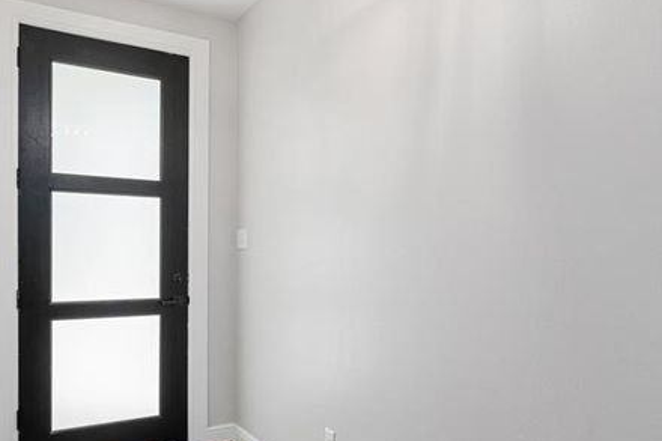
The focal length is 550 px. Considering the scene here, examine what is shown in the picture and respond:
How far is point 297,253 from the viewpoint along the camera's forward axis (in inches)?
109

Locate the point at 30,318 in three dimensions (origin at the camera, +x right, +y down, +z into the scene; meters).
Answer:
(-1.60, 0.53, 2.91)

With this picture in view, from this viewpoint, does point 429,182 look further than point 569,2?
Yes

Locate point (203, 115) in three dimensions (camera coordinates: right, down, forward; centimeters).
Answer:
(-78, -63, 344)

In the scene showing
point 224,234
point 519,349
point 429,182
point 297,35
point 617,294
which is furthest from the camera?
point 224,234

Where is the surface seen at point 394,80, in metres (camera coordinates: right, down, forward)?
(0.24, -0.52, 2.11)

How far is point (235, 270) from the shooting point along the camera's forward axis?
3.46 metres

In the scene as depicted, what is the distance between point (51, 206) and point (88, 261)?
0.34 m

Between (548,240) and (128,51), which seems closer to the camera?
(548,240)

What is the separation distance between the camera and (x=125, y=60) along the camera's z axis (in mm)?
3245

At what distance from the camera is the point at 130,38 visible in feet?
10.7

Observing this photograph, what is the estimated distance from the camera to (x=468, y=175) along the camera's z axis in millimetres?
1731

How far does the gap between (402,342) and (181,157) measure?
6.51ft

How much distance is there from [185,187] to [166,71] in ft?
2.26

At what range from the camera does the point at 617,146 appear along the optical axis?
51.5 inches

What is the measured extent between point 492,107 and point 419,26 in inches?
20.4

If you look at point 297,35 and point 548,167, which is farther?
point 297,35

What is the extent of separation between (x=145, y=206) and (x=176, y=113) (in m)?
0.59

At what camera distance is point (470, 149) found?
1.73 m

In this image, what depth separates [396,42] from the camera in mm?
2119

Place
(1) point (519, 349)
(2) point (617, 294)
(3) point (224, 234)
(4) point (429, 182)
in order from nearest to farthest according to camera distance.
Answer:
1. (2) point (617, 294)
2. (1) point (519, 349)
3. (4) point (429, 182)
4. (3) point (224, 234)

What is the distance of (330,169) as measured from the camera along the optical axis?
2.51 meters

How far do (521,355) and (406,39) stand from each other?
3.95 feet
